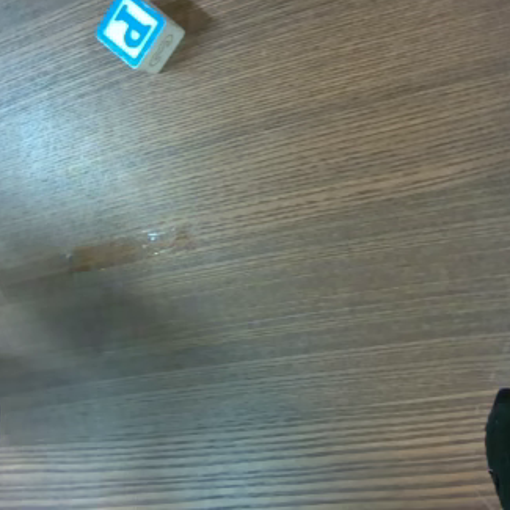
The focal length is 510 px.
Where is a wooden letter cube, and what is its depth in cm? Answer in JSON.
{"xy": [138, 32], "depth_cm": 25.8}
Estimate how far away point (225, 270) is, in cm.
30.5
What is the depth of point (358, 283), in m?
0.287
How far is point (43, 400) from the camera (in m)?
0.356
